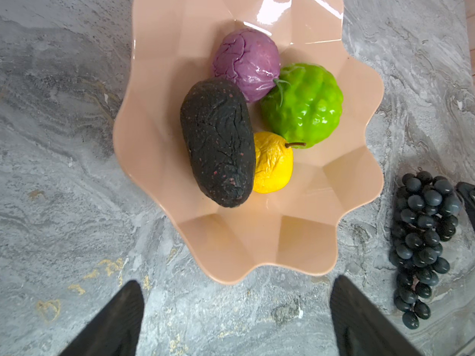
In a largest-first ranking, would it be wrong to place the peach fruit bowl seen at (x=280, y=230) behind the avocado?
yes

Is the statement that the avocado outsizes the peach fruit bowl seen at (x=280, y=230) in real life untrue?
yes

